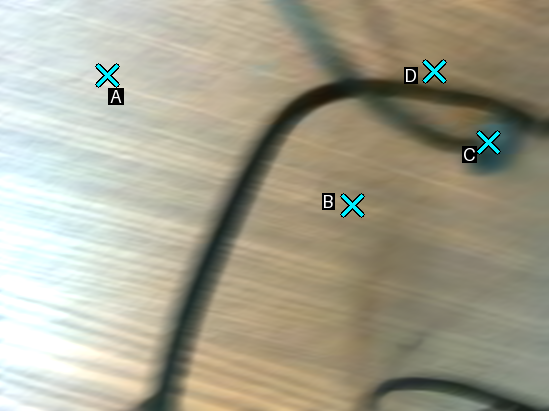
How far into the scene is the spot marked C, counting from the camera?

17 centimeters

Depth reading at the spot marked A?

17 centimeters

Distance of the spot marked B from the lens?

18 centimeters

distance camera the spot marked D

16 centimeters

